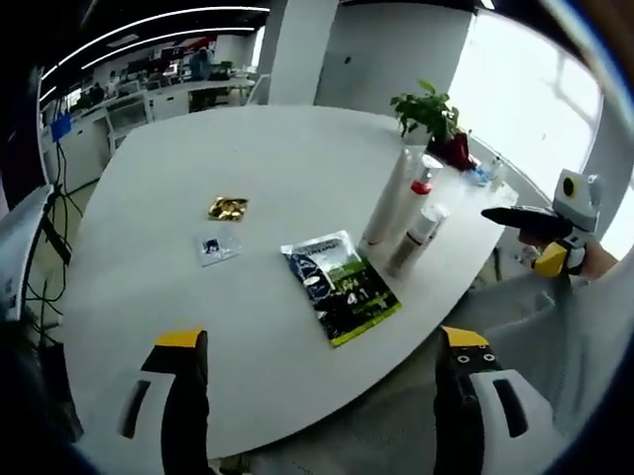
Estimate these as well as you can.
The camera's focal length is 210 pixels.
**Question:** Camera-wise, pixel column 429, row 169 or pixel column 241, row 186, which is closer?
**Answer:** pixel column 429, row 169

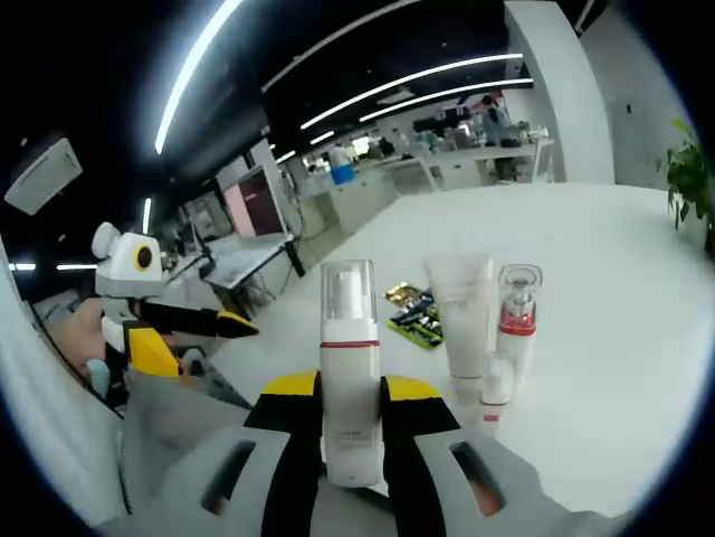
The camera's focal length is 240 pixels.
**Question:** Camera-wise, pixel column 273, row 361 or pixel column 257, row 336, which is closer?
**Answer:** pixel column 273, row 361

